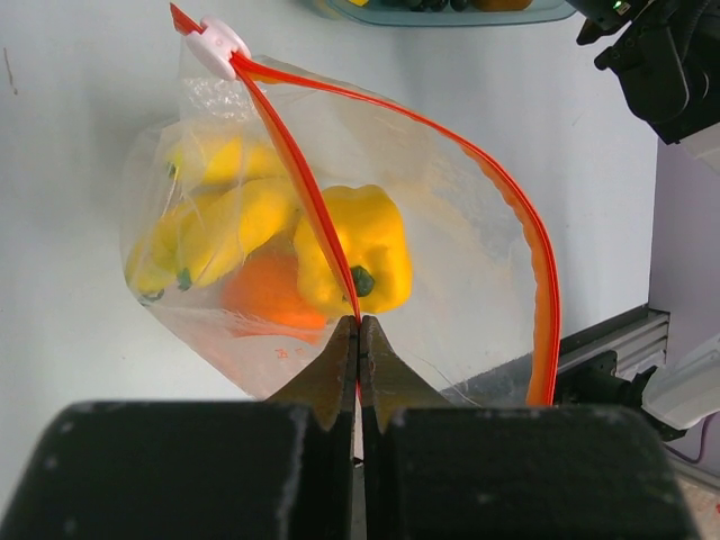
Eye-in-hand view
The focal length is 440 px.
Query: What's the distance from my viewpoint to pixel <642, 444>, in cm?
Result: 3.3
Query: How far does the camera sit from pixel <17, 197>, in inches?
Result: 10.4
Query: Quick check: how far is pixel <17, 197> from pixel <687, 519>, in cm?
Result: 33.6
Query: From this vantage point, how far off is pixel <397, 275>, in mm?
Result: 279
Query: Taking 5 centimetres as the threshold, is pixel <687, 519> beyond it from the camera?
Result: nope
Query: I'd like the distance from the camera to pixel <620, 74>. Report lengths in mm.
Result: 256
